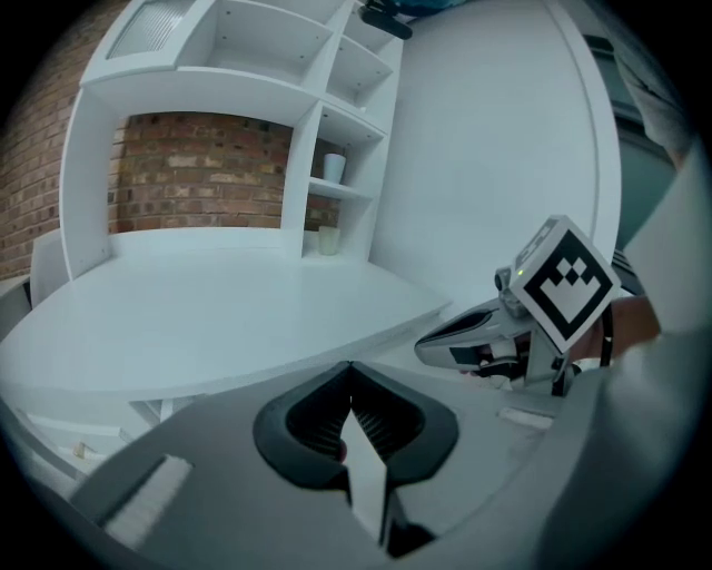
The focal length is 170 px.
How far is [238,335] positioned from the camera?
0.598 feet

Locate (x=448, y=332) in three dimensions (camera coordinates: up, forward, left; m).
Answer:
(-0.060, 0.181, -0.115)

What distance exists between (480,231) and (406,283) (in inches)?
16.76

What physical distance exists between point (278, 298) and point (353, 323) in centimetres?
14.1

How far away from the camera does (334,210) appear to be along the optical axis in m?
0.869

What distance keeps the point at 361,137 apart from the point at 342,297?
2.076ft

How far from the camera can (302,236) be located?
1.621ft

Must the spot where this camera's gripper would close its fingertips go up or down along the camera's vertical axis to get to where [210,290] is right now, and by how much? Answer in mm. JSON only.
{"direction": "up", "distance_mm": 38}

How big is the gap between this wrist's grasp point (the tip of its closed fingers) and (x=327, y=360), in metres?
0.101

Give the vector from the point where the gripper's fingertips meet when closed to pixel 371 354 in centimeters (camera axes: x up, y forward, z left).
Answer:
(-11.8, 26.8, -3.5)

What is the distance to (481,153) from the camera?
50.9cm

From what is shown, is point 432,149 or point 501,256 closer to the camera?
point 501,256

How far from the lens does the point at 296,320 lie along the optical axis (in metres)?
0.239

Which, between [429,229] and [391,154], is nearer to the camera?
[429,229]

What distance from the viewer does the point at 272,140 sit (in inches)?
21.71

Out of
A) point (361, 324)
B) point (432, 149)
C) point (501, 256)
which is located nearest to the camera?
point (361, 324)

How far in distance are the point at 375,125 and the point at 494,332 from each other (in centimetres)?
70.6

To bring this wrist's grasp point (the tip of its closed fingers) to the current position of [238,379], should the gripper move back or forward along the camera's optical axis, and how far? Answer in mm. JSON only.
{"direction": "forward", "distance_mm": 24}

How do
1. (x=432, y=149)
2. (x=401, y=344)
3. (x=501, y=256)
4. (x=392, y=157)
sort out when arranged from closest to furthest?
(x=401, y=344) < (x=501, y=256) < (x=432, y=149) < (x=392, y=157)

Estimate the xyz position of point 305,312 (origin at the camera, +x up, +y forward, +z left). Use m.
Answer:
(-0.049, 0.264, 0.076)

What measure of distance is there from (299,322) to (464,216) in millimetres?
770

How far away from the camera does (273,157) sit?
23.14 inches

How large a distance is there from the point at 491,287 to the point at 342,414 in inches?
29.64

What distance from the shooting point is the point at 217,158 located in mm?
461

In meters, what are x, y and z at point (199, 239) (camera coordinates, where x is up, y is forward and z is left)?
(0.152, 0.477, 0.553)

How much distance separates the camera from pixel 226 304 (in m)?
0.235

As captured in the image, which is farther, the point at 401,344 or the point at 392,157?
the point at 392,157
